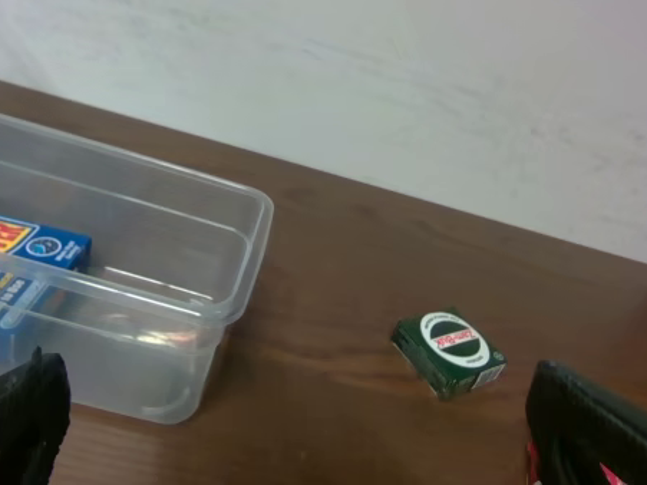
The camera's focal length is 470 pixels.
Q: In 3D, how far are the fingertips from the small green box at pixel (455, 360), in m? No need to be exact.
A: Estimated at 0.27 m.
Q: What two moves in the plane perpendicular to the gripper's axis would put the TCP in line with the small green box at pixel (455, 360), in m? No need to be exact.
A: It's 0.11 m to the right and 0.16 m down.
